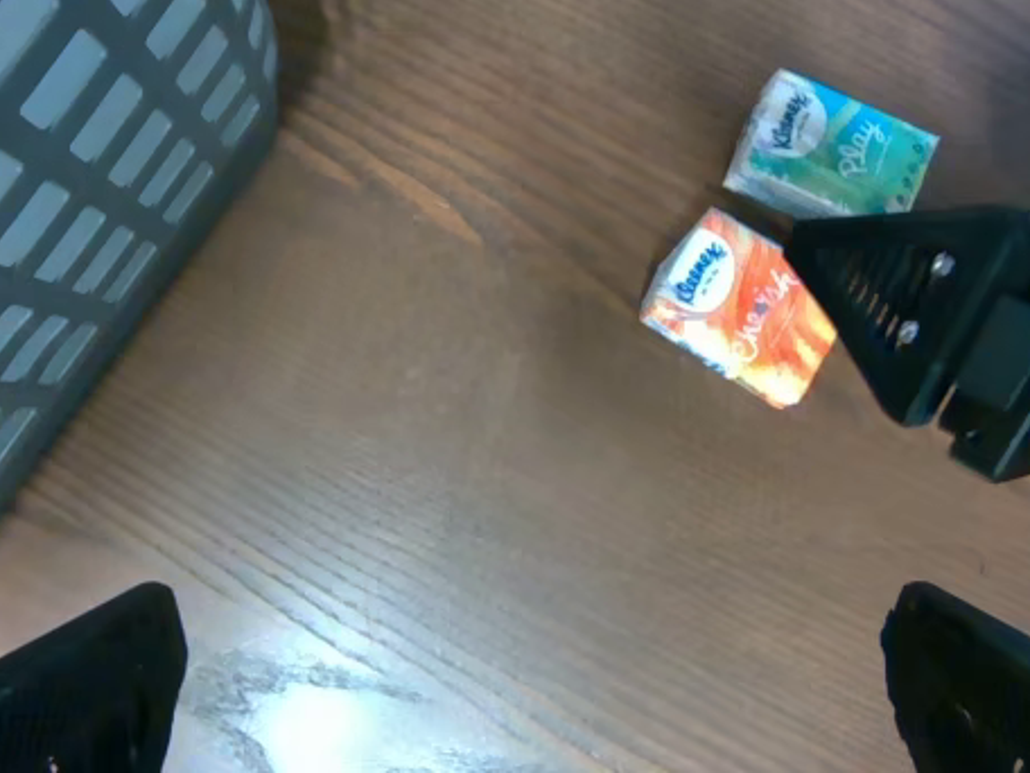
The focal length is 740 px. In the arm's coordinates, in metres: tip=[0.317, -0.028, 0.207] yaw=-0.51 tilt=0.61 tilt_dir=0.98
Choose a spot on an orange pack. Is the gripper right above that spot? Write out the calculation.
Orange pack: at (730, 306)
Going straight down, the gripper lands at: (495, 527)
Offset right in the image ≈ 0.094 m
Offset up in the image ≈ 0.090 m
Image right, in the arm's axes = (cos(yaw), sin(yaw)) = (cos(-0.51), sin(-0.51)) = (0.873, -0.488)
Image up, in the arm's axes = (-sin(yaw), cos(yaw)) = (0.488, 0.873)
Move = offset right * image right + offset up * image up = 0.094 * (0.873, -0.488) + 0.090 * (0.488, 0.873) = (0.126, 0.033) m
New position = tip + move = (0.317, -0.028) + (0.126, 0.033) = (0.443, 0.005) m
Length of the move = sqrt(0.126^2 + 0.033^2) = 0.130 m
Lined up (within 0.02 m)? 0.130 >= 0.02, so no
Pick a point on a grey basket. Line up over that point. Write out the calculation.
Grey basket: at (37, 93)
Going straight down, the gripper lands at: (495, 527)
Offset right in the image ≈ -0.116 m
Offset up in the image ≈ 0.111 m
Image right, in the arm's axes = (cos(yaw), sin(yaw)) = (cos(-0.51), sin(-0.51)) = (0.873, -0.488)
Image up, in the arm's axes = (-sin(yaw), cos(yaw)) = (0.488, 0.873)
Move = offset right * image right + offset up * image up = -0.116 * (0.873, -0.488) + 0.111 * (0.488, 0.873) = (-0.047, 0.154) m
New position = tip + move = (0.317, -0.028) + (-0.047, 0.154) = (0.270, 0.126) m
Length of the move = sqrt((-0.047)^2 + 0.154^2) = 0.161 m
Lined up to begin with (within 0.02 m)? 0.161 >= 0.02, so no
